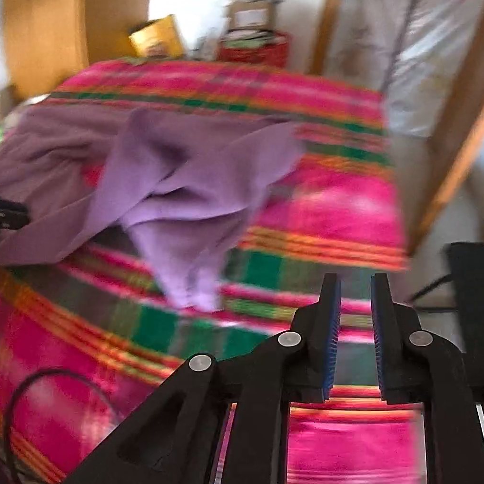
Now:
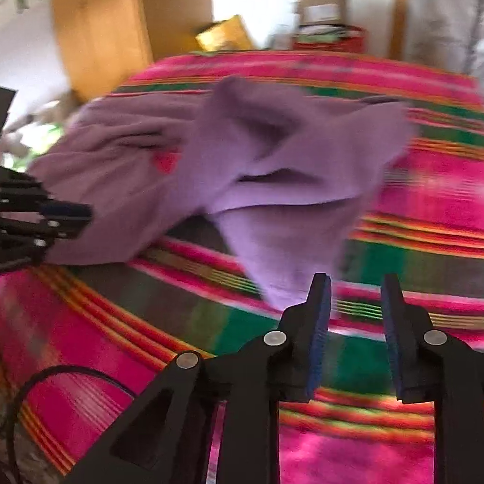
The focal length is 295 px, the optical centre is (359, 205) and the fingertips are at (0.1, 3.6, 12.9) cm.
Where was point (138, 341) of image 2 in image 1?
[76, 336]
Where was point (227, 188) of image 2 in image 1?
[139, 204]
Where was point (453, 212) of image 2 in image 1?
[330, 223]
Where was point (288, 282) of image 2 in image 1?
[187, 282]
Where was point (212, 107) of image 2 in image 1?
[129, 134]
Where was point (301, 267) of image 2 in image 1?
[196, 268]
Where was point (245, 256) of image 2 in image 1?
[152, 262]
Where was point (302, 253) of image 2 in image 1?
[196, 260]
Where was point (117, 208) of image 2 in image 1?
[50, 217]
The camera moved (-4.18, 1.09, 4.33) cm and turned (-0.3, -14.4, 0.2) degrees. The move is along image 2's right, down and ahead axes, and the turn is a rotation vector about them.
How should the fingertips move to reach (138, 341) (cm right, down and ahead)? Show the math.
Same point in image 1: (76, 336)
Lens distortion: too large to triangulate
Depth by eye ≈ 14.4 cm
Right of the camera ≈ -15.4 cm
Down from the camera ≈ 9.5 cm
Offset = (right, down, depth) − fingertips = (-15.4, 9.5, 14.4) − (0.1, 3.6, 12.9) = (-15.5, 5.9, 1.5) cm
Between the fingers? no
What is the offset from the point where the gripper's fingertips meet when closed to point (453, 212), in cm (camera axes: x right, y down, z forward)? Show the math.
Same point in image 1: (330, 223)
Lens distortion: too large to triangulate
Depth by eye ≈ 27.1 cm
Right of the camera ≈ 9.0 cm
Down from the camera ≈ 0.7 cm
Offset = (right, down, depth) − fingertips = (9.0, 0.7, 27.1) − (0.1, 3.6, 12.9) = (8.9, -2.9, 14.2) cm
Between the fingers? no
